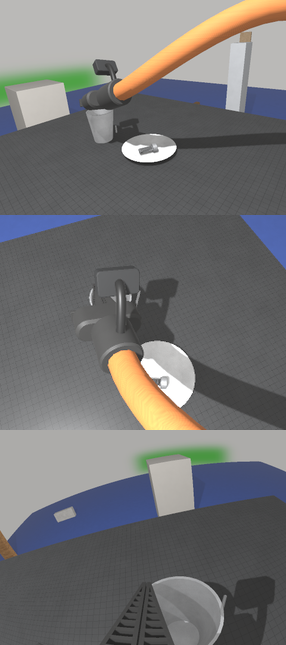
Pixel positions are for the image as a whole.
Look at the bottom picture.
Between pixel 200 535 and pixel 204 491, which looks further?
pixel 204 491

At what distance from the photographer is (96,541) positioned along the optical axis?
0.431 metres

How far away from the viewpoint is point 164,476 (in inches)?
57.02

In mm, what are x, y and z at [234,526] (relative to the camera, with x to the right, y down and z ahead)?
(239, -31, 339)

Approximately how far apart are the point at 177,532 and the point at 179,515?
0.082 metres

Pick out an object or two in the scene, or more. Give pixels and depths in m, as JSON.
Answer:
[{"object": "cup", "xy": [190, 610], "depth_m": 0.174}]

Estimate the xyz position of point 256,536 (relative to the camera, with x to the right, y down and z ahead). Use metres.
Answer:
(0.273, -0.002, 0.289)

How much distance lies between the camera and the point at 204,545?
31.5cm

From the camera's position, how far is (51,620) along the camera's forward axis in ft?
0.797

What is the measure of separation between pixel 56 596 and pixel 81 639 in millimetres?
136

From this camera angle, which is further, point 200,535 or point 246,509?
point 246,509

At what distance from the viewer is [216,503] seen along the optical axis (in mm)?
2024

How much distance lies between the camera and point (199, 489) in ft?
8.363

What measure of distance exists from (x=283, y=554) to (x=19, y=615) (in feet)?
2.161

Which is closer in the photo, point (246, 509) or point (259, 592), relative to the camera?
point (259, 592)

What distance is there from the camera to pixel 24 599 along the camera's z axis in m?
0.300

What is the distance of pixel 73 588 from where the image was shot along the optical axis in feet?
0.998

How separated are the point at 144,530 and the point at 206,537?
6.66 inches
